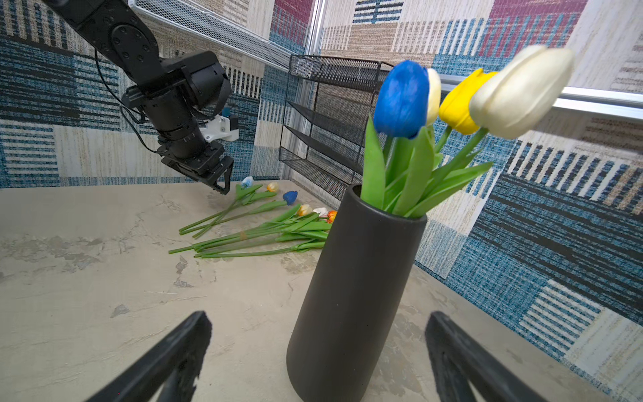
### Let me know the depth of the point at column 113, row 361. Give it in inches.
9.0in.

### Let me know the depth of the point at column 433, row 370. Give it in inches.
3.5in.

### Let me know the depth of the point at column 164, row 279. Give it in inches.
13.0in.

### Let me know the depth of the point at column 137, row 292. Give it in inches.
11.9in.

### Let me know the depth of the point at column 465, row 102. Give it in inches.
6.7in.

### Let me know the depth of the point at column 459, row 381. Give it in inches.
3.1in.

